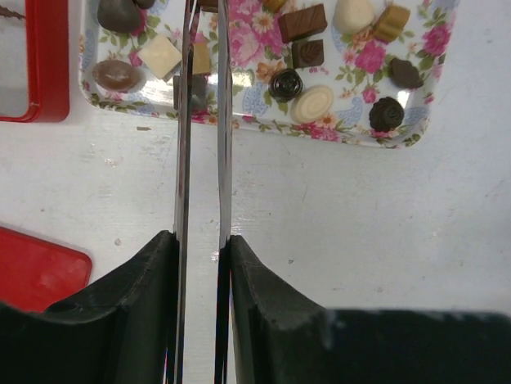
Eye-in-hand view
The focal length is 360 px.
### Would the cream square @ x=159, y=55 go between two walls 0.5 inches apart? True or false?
false

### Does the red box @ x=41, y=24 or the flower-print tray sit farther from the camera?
the flower-print tray

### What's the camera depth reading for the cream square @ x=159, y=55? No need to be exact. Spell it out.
eleven inches

